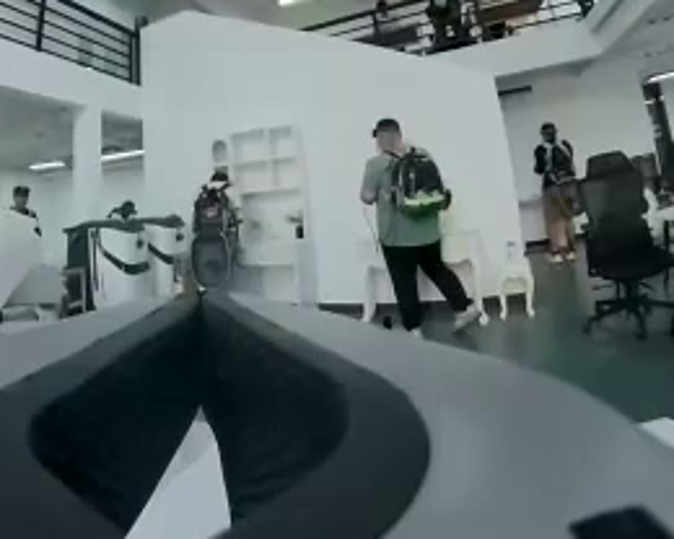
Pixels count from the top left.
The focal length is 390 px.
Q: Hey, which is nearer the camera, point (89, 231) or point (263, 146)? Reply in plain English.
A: Point (89, 231) is the nearer one.
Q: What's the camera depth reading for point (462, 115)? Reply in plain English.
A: 330cm from the camera.
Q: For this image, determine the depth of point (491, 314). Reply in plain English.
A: The depth is 337cm.
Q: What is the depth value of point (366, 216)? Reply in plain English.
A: The depth is 355cm.
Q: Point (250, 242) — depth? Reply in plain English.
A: It's 384cm away.
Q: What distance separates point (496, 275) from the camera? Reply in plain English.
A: The depth is 351cm.
